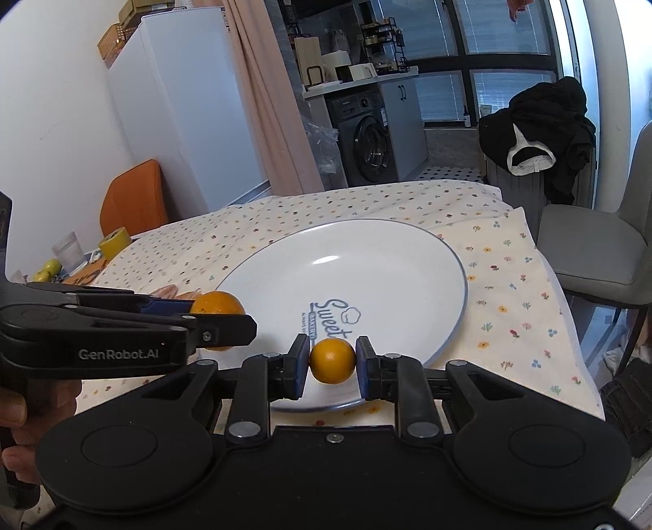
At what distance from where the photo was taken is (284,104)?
3.865 ft

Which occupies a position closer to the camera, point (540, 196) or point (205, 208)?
point (540, 196)

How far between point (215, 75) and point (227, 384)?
4.139 ft

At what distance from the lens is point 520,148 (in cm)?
83.4

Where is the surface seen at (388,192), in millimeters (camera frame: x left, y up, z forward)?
(-83, 118, 454)

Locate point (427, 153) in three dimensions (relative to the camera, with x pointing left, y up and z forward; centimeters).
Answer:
(-85.0, 105.6, 256.5)

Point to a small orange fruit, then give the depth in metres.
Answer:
(332, 360), 0.122 metres

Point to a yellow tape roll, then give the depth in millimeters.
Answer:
(114, 242), 548 millimeters

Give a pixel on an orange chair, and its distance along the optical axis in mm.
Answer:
[130, 200], 1106 mm

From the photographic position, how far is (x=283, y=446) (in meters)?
0.053

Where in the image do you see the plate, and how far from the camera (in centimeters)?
(387, 261), 27.3 centimeters

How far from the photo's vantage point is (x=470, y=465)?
0.141ft

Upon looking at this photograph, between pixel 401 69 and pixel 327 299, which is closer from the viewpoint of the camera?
pixel 327 299

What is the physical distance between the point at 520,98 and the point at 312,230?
1.028 m

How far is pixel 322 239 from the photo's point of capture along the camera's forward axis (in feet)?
1.007

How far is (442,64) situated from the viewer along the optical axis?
208.0cm

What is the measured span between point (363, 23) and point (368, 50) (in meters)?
0.295

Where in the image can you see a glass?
[69,251]

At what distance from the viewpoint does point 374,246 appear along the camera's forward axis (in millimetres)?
286

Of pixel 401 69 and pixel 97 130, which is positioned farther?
pixel 401 69

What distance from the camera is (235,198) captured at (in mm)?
1168

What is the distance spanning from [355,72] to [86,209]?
69.45 inches
